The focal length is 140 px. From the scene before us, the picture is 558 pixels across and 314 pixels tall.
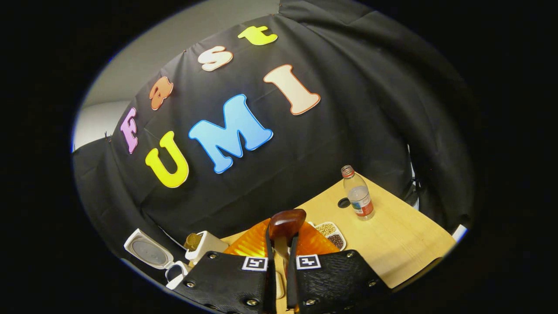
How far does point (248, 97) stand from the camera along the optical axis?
0.575 metres

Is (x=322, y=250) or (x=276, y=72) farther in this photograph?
(x=276, y=72)

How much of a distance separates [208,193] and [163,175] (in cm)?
31.3

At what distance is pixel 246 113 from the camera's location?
58.7 cm

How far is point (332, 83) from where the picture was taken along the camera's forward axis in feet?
1.768

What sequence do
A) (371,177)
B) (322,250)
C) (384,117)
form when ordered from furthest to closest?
(371,177) > (384,117) > (322,250)

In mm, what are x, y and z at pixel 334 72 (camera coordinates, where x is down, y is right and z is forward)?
(-468, 256, 511)

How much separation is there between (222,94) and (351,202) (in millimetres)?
702

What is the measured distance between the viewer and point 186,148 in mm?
591

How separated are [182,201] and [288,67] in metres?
0.996

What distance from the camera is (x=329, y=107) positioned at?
0.590 meters

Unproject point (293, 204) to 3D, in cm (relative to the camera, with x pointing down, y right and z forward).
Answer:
(25.9, 6.6, 68.5)

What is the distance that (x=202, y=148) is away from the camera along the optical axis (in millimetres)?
599

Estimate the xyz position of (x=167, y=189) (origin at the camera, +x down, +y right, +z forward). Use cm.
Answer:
(20.0, -66.6, 61.3)

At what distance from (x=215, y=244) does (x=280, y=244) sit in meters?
0.577

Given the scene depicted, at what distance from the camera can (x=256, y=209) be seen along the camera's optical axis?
0.678 metres

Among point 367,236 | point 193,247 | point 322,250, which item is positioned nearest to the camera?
point 322,250

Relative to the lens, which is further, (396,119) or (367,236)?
(396,119)

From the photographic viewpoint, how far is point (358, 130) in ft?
1.891

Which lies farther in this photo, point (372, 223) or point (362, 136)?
point (362, 136)

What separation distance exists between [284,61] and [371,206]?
0.777 meters

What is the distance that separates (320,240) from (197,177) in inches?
27.53

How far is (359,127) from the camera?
1.867ft
